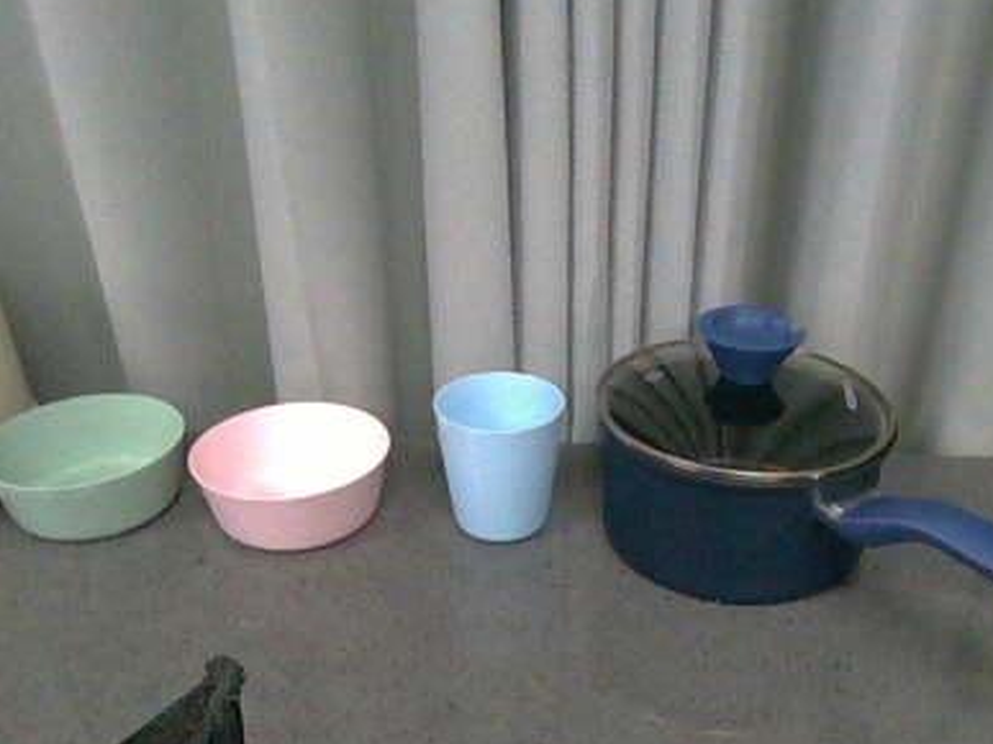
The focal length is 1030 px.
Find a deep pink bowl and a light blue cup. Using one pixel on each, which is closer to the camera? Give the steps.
Deep pink bowl: pixel (291, 473), depth: about 65.2 cm
Light blue cup: pixel (506, 478), depth: about 58.1 cm
Comparison: 58.1 < 65.2
Closer: light blue cup
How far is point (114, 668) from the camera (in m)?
0.505
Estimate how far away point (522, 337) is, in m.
0.679
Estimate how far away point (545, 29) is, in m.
0.562
